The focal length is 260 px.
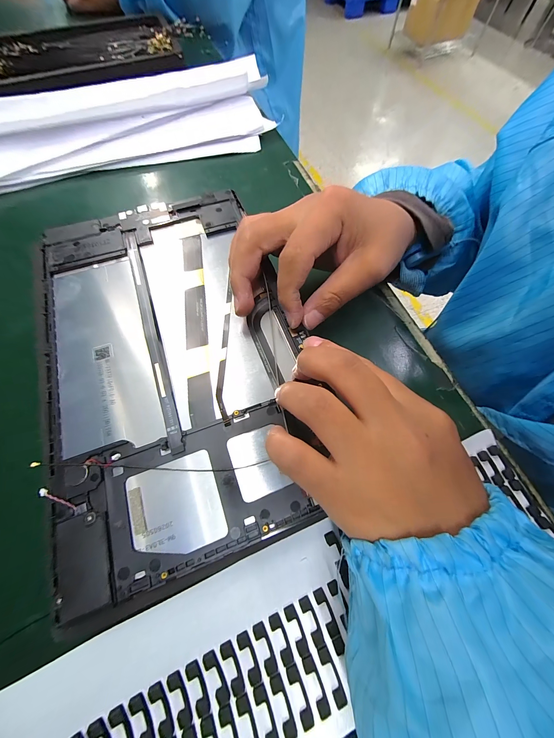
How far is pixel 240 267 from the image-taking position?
14.6 cm

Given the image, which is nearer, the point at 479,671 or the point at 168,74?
the point at 479,671

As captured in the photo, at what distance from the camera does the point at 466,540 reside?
91mm

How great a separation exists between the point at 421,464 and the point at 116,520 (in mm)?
135

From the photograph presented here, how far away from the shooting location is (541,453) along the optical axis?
0.489ft

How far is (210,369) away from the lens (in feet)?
0.501

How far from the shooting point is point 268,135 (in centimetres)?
28.1

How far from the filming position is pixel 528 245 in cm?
14.9

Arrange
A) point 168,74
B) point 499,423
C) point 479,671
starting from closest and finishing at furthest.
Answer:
point 479,671, point 499,423, point 168,74

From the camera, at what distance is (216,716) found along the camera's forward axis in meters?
0.112

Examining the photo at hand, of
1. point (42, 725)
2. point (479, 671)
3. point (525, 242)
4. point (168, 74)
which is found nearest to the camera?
point (479, 671)

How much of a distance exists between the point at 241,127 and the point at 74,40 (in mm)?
298

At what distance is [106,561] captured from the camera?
112 mm

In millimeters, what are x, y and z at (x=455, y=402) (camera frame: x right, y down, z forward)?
(118, 22, 173)

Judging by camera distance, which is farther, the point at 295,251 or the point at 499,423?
the point at 499,423

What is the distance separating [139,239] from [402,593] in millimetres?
243

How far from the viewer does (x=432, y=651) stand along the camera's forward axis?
78 mm

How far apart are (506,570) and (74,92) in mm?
535

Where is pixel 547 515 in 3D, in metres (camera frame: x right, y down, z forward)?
(0.151, 0.082, 0.145)

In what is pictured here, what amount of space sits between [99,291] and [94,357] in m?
0.051

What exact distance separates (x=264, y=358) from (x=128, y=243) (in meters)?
0.132

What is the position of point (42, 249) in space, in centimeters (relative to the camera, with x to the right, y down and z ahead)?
(-16.8, -8.6, 18.7)
